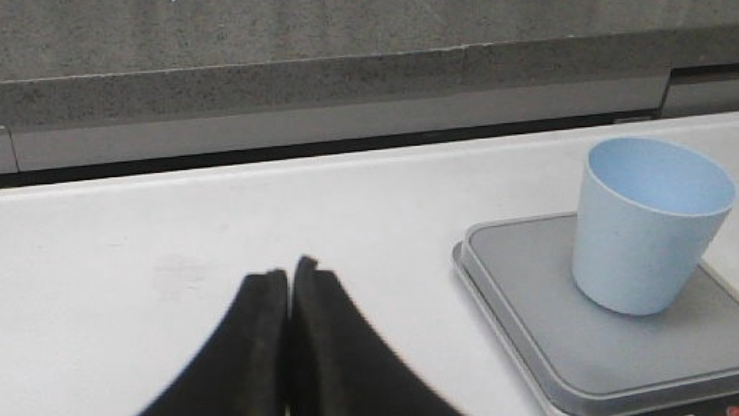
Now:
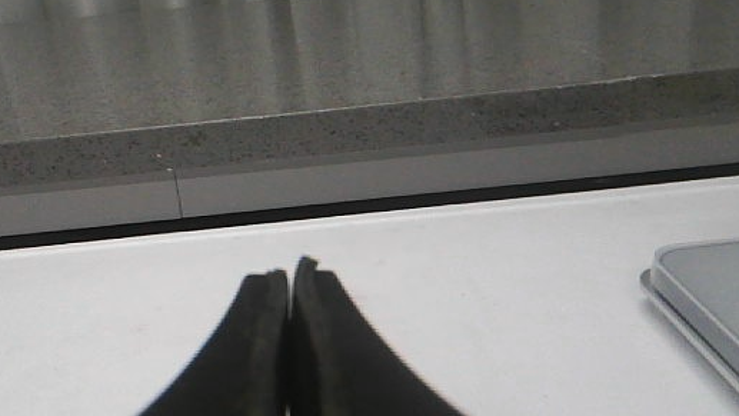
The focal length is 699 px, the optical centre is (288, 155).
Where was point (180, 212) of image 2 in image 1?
[15, 165]
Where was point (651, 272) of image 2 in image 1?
[461, 247]
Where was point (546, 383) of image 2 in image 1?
hidden
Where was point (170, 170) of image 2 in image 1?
[3, 127]
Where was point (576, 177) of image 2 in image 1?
[410, 132]
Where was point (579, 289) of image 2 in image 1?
[401, 256]
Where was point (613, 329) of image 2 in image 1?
[425, 299]
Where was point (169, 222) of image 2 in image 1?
[5, 176]
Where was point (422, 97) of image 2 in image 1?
[269, 59]
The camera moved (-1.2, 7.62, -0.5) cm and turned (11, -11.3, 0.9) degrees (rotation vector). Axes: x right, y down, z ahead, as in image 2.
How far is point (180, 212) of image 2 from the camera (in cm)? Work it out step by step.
Same point in image 1: (15, 165)
Lens distortion: small
Corrected for the turn = (15, 165) rotated by (-11, 11.3, -0.9) degrees = (162, 301)
Shift in y = 301 - 212 = 89 px
Pixels from centre = 301 - 155 = 146 px
Depth = (focal length * move down - pixels from centre * move ahead) / shift = (699 * 7.62 - 146 * (-0.5)) / 89 = (5326.38 - (-73)) / 89 = 5399.38 / 89 = 60.7 cm
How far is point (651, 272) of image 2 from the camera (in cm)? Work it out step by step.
Same point in image 1: (461, 247)
Lens distortion: small
Corrected for the turn = (461, 247) rotated by (-11, 11.3, -0.9) degrees = (633, 398)
Shift in y = 398 - 272 = 126 px
Pixels from centre = 398 - 155 = 243 px
Depth = (focal length * move down - pixels from centre * move ahead) / shift = (699 * 7.62 - 243 * (-0.5)) / 126 = (5326.38 - (-121.5)) / 126 = 5447.88 / 126 = 43.2 cm
